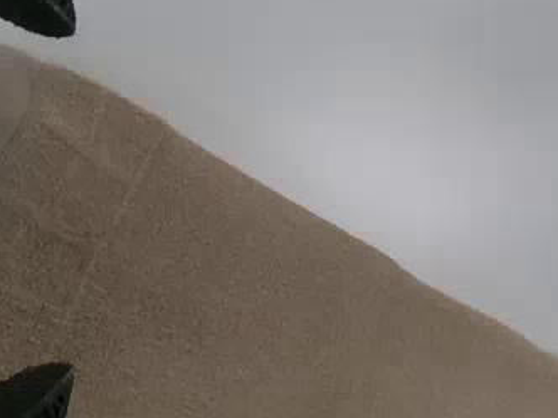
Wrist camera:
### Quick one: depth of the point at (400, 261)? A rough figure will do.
15 in

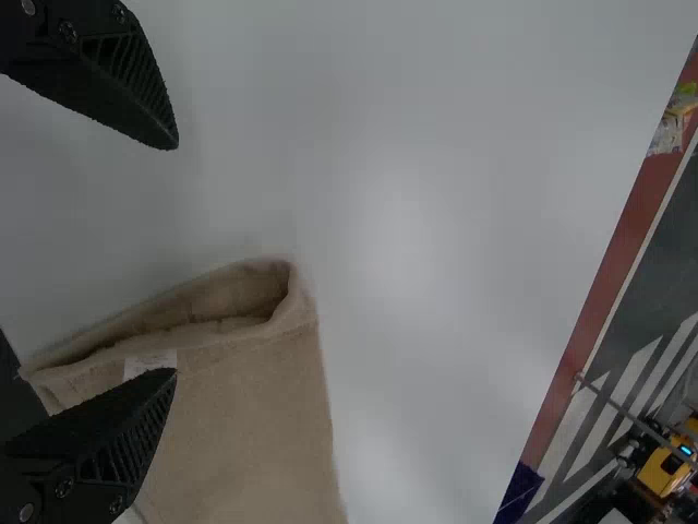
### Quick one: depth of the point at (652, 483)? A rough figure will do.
233 in

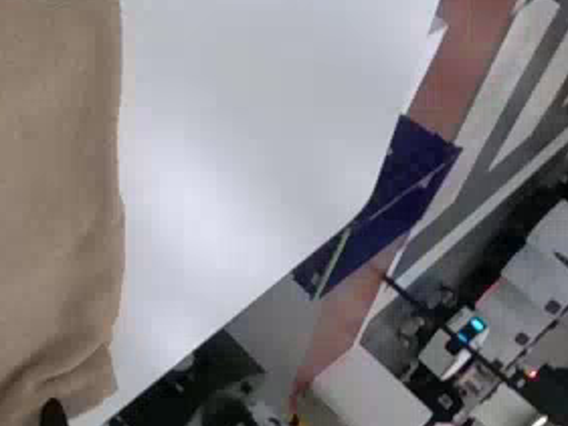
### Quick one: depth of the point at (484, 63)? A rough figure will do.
163 in

